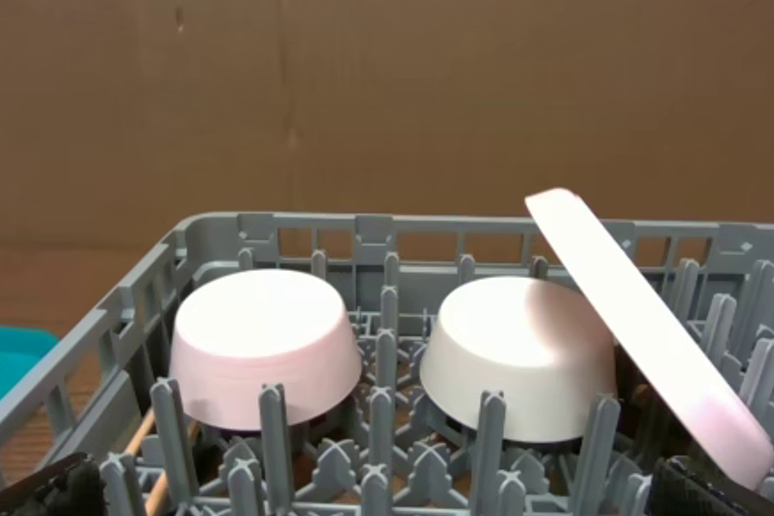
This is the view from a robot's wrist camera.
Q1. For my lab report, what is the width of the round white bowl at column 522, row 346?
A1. 104 millimeters

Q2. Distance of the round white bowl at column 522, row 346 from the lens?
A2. 308 millimeters

